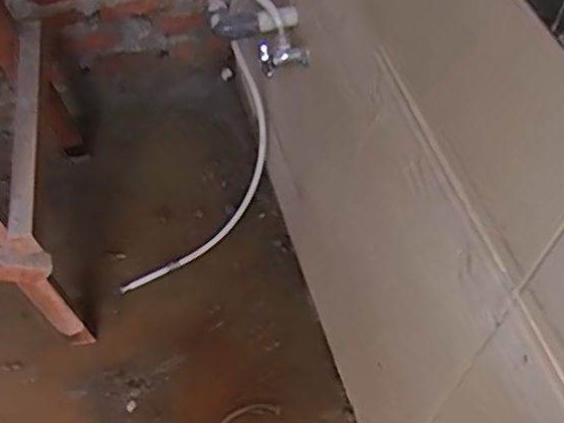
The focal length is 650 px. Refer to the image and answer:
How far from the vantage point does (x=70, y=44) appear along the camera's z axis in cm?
154.9

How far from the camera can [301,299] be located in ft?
4.816

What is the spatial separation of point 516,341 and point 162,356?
3.081 feet

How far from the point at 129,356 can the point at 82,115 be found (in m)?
0.682

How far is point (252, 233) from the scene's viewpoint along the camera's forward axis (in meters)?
1.563

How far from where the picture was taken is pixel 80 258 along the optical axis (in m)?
1.463

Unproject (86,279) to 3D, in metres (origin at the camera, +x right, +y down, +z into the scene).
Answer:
(-0.444, 0.155, 1.448)

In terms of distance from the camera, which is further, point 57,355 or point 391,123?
point 57,355

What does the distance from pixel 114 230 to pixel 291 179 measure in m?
0.451

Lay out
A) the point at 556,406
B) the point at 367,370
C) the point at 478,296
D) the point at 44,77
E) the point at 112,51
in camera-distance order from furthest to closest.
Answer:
the point at 112,51, the point at 44,77, the point at 367,370, the point at 478,296, the point at 556,406

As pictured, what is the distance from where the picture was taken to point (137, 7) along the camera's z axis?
1.561 metres

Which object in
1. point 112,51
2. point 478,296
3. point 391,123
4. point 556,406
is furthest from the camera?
point 112,51

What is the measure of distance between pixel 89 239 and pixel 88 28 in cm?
50.0

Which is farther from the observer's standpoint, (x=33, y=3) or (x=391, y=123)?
(x=33, y=3)

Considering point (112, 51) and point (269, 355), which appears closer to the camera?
point (269, 355)

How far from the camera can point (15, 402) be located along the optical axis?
4.260 feet

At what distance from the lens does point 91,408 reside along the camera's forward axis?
1.302m

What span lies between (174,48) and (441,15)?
1.176m

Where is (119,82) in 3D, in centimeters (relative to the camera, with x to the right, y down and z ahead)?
(-42.5, -33.3, 169.0)

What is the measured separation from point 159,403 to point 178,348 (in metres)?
0.131

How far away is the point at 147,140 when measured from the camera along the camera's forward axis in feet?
5.681

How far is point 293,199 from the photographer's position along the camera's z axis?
1.419 m

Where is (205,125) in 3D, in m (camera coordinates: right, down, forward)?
(-0.207, -0.230, 1.751)
